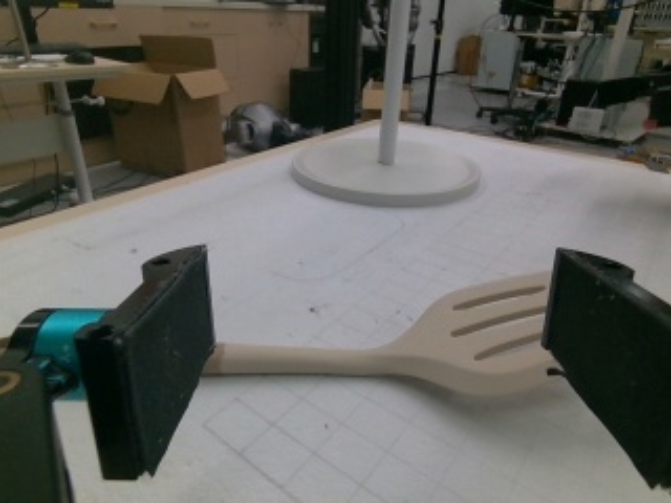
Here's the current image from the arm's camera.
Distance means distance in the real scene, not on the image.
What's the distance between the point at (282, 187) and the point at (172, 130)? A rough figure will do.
It's about 1.9 m.
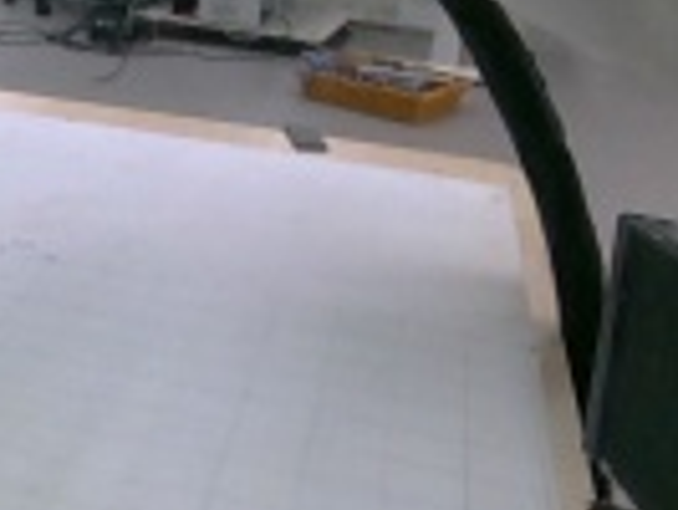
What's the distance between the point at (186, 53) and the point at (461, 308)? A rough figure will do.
It's about 3.1 m.
